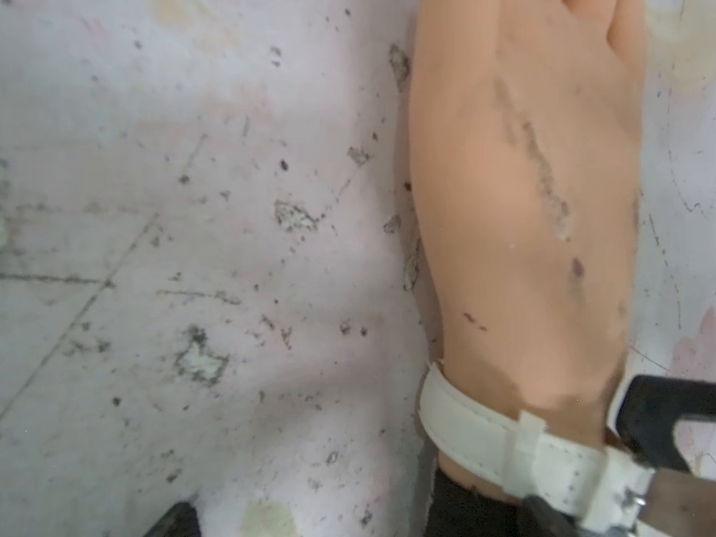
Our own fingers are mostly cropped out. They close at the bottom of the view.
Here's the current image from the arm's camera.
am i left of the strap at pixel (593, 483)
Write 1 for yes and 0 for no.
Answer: 1
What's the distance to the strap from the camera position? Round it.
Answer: around 4 inches
